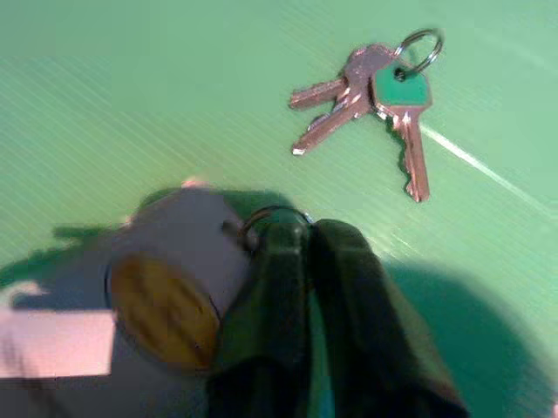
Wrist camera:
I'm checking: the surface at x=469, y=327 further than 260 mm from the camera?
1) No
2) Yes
1

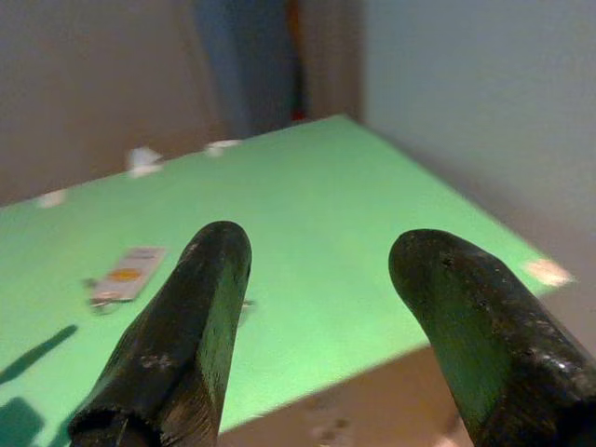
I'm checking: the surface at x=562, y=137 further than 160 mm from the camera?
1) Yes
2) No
1

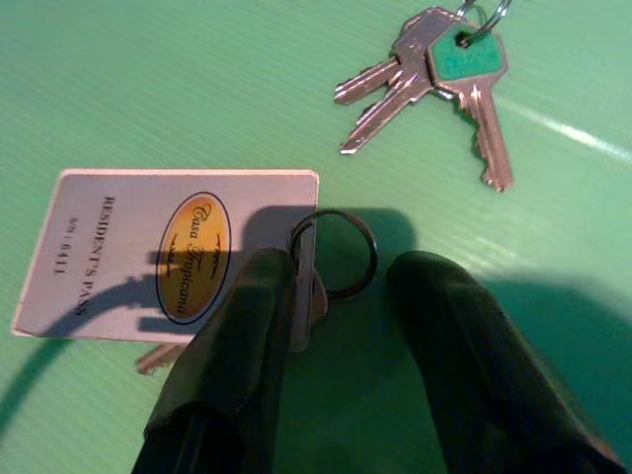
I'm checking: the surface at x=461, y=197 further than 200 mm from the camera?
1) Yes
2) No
2

